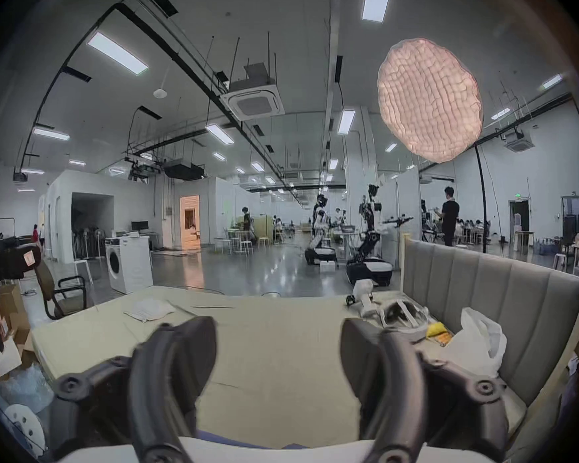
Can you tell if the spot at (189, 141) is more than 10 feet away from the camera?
Yes.
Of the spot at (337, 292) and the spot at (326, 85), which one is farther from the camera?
The spot at (326, 85).
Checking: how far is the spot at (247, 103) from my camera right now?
Roughly 9.8 feet.
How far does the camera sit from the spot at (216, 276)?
Roughly 11.4 feet.
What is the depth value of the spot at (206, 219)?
Roughly 24.2 feet.
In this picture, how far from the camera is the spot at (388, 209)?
Roughly 12.2 feet.
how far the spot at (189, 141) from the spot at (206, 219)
Roughly 12.4 feet.
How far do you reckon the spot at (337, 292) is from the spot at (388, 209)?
Roughly 7.7 feet.
